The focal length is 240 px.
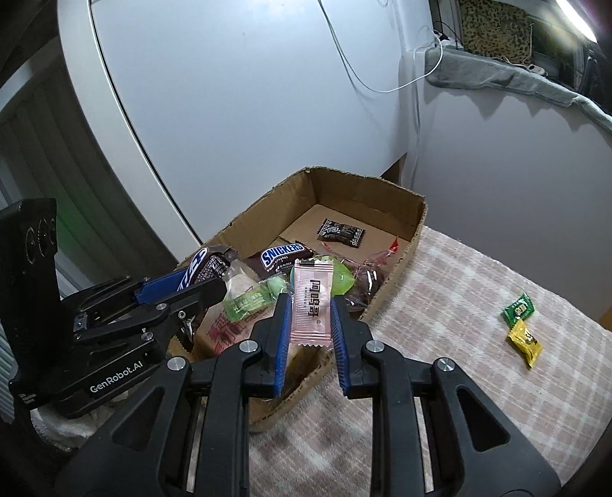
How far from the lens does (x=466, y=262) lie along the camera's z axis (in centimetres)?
21.6

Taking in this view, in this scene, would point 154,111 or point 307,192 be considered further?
point 307,192

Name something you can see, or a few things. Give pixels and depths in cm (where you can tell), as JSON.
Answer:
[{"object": "small black packet", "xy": [340, 231], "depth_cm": 26.6}, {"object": "green candy", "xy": [517, 308]}, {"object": "pink snack packet", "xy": [310, 306], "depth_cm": 12.4}, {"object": "yellow candy", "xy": [524, 341]}, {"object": "pink checked cloth", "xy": [440, 306], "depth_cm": 19.4}]

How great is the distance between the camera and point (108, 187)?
0.259 metres

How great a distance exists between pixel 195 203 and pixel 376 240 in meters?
0.225

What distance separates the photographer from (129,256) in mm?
329

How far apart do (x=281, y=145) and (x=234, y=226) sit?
6.10 inches

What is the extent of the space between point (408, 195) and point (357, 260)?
0.088 m

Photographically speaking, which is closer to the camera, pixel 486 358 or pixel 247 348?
pixel 247 348

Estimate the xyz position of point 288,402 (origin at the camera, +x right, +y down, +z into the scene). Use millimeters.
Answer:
(-11, 96, 118)

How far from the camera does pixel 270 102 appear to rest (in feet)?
0.920

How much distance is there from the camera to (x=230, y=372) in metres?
0.063

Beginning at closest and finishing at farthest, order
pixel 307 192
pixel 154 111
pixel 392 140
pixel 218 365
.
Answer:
pixel 218 365 < pixel 154 111 < pixel 307 192 < pixel 392 140

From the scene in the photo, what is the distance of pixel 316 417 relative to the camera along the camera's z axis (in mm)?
152

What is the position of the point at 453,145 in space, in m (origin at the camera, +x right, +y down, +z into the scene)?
(0.393, -0.262, 0.512)

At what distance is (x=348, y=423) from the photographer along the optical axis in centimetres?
14.4

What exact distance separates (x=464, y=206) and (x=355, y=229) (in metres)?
0.543

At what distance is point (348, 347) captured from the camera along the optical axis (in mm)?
80
